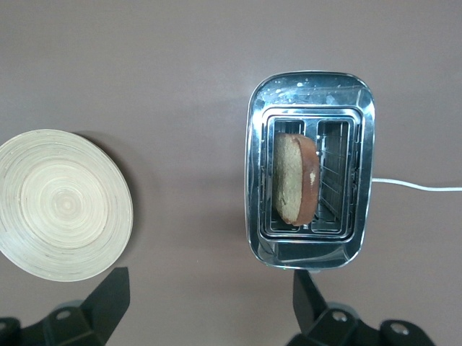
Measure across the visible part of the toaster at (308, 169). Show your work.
Actual size ≈ 15.5 cm
Edges: (245, 166), (371, 173)
Size in the image = √((371 − 245)² + (173 − 166)²) = 126 px
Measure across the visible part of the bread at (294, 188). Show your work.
Actual size ≈ 10.2 cm
Edges: (294, 225), (296, 134)
Size in the image = √((296 − 294)² + (225 − 134)²) = 91 px
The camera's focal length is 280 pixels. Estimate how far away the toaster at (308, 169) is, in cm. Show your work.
Depth = focal length × actual size / size in the image = 280 × 15.5 / 126 = 34.4 cm
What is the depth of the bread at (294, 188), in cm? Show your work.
Depth = focal length × actual size / size in the image = 280 × 10.2 / 91 = 31.4 cm
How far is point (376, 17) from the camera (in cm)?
47.6
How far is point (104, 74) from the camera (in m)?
0.524
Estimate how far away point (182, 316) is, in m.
0.589
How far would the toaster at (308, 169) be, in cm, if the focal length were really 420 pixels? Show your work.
Depth = focal length × actual size / size in the image = 420 × 15.5 / 126 = 51.7 cm
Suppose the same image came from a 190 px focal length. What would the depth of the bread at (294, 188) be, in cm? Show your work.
Depth = focal length × actual size / size in the image = 190 × 10.2 / 91 = 21.3 cm
